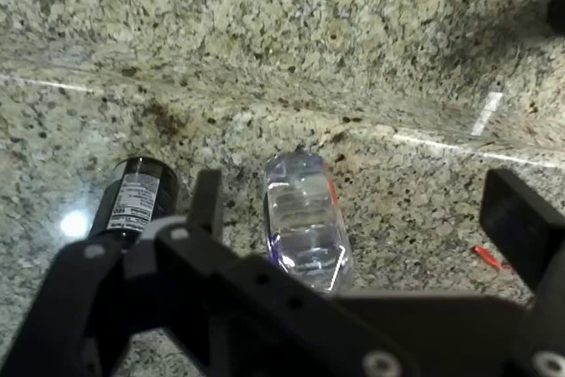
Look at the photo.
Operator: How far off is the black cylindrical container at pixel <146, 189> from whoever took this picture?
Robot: 41.1 centimetres
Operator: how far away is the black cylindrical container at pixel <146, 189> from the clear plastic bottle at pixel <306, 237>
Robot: 14.4 centimetres
